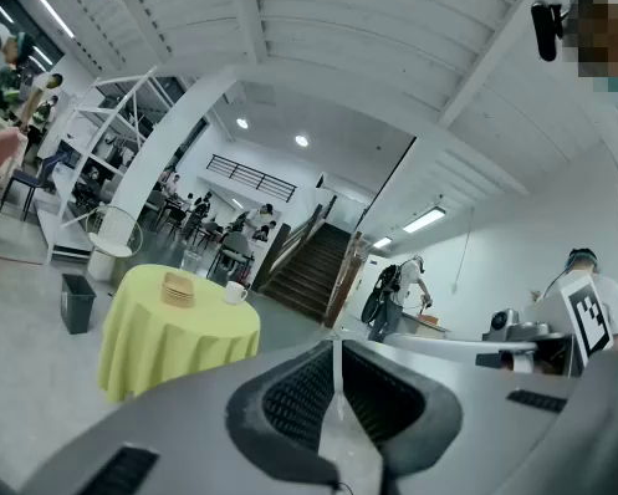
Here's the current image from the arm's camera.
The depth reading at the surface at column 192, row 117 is 1.6 m.
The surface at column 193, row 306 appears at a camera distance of 0.7 m.
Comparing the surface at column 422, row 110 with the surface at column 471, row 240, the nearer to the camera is the surface at column 422, row 110.
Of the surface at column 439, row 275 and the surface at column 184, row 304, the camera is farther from the surface at column 439, row 275.
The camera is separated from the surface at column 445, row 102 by 1.2 m.
